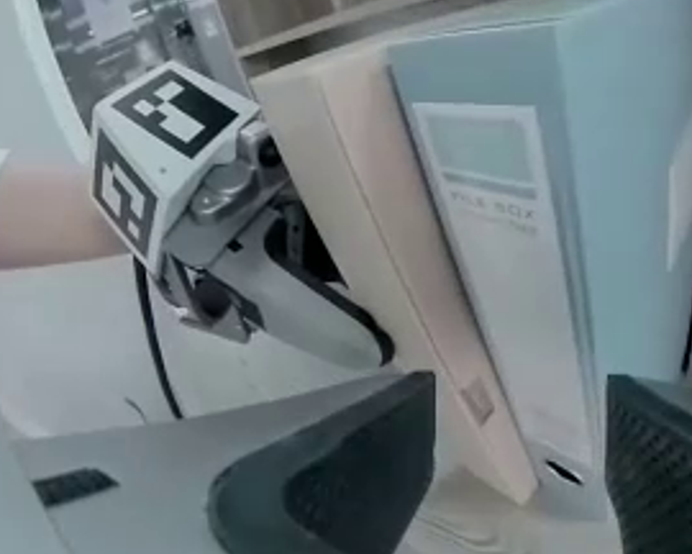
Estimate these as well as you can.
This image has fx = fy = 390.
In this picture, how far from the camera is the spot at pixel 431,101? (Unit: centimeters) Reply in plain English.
I'd estimate 9.8 centimeters.
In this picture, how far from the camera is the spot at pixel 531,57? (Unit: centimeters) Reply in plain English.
I'd estimate 6.5 centimeters.
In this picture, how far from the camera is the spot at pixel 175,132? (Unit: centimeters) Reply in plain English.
I'd estimate 19.8 centimeters.
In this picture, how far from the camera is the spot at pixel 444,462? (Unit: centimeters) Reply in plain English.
I'd estimate 33.5 centimeters.
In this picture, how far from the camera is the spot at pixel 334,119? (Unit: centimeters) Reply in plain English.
I'd estimate 10.9 centimeters.
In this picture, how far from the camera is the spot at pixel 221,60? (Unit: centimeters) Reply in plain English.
I'd estimate 321.4 centimeters.
